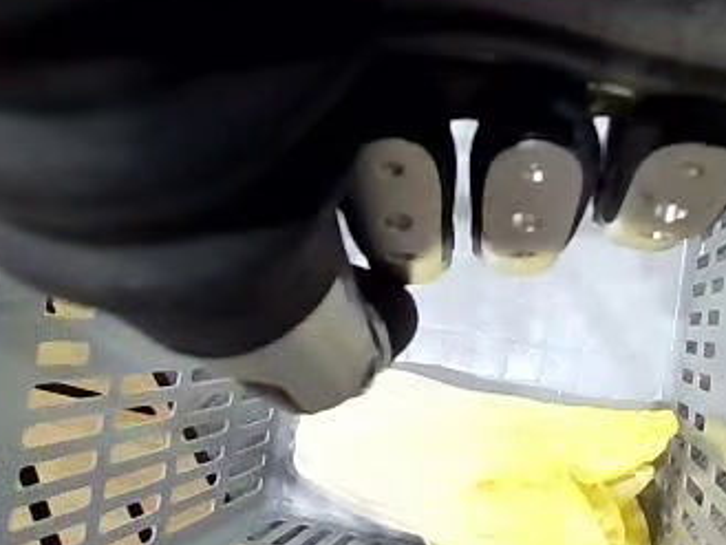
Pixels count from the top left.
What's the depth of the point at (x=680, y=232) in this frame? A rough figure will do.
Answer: Measured from the camera, the point at (x=680, y=232) is 0.10 m away.
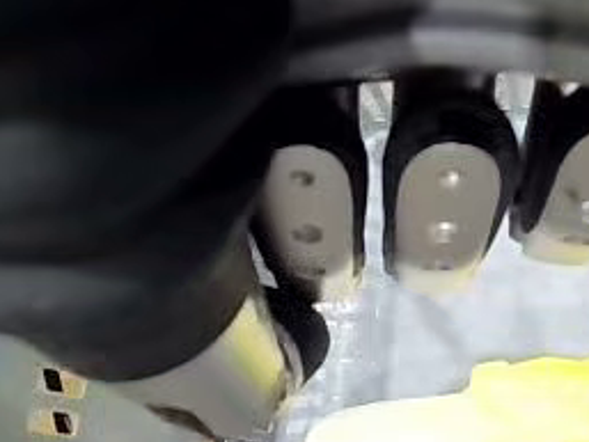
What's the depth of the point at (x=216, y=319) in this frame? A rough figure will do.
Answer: Measured from the camera, the point at (x=216, y=319) is 0.08 m away.
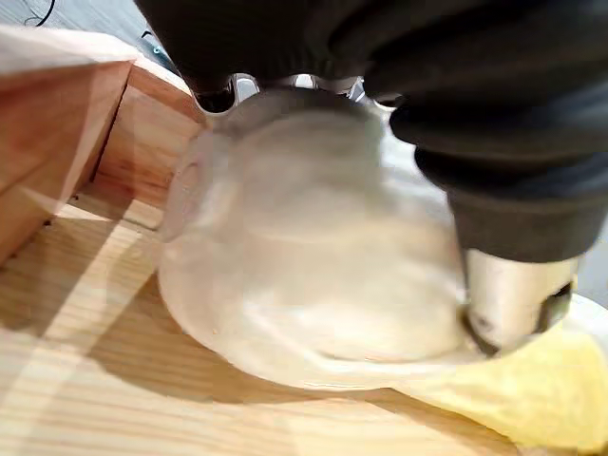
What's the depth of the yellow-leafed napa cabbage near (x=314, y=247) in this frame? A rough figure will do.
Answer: Measured from the camera, the yellow-leafed napa cabbage near (x=314, y=247) is 0.07 m away.
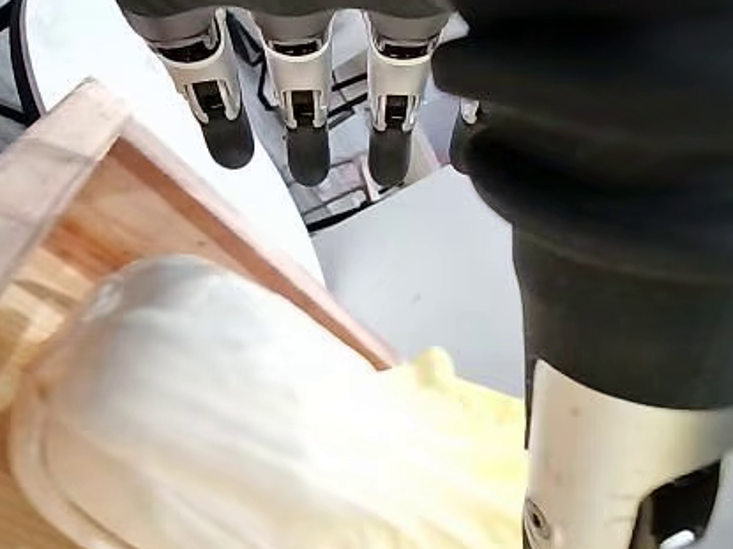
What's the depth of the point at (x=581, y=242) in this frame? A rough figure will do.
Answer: Measured from the camera, the point at (x=581, y=242) is 0.06 m away.
